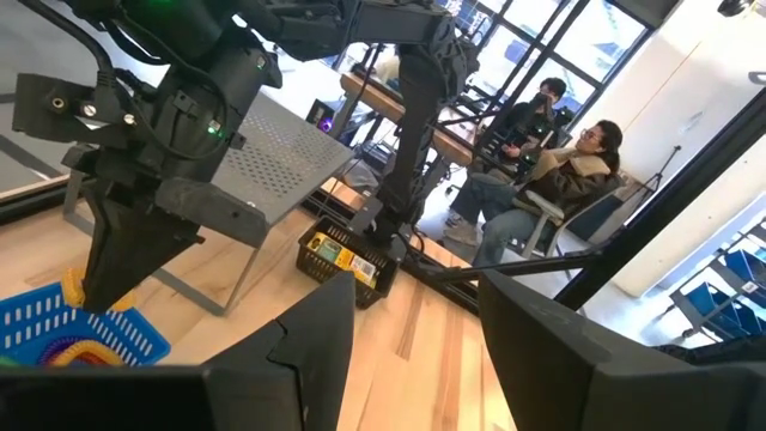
**Question:** How far laterally do the gripper fingers have to travel to be aligned with the blue basket at 41,322?
**Answer:** 12.5 inches to the left

**Question:** How far does the arm still need to advance before the fingertips are even with the blue basket at 41,322?
**Answer:** 7.5 inches

**Question:** How far should the fingers shift up or down, in the wrist frame, to be in line with the blue basket at 41,322?
**Answer:** 5.8 inches down

